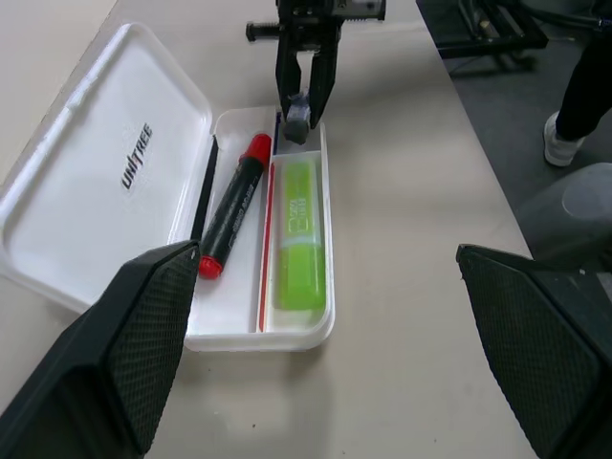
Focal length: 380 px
Query: Tell me if the green highlighter at (302, 257) is wider than 4 cm. Write 1 for yes and 0 for no.
Result: 0
Query: Tell me the distance from the viewpoint to the green highlighter at (302, 257).
Result: 20.3 cm
